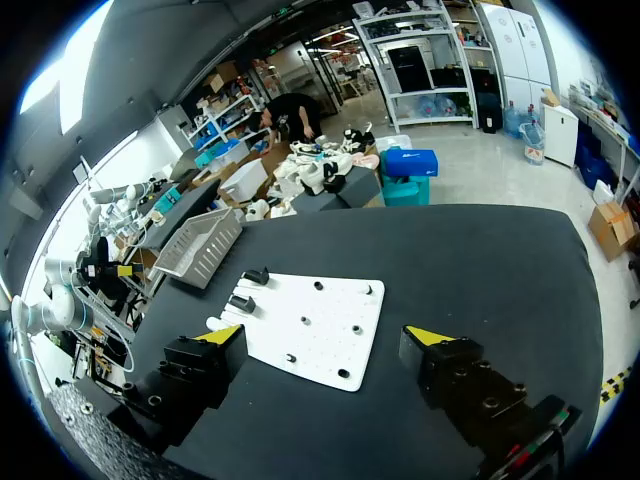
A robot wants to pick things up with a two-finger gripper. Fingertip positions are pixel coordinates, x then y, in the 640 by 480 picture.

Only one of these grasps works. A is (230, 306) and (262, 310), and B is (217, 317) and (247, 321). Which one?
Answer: A

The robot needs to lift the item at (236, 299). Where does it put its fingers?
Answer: [[230, 307], [263, 308]]

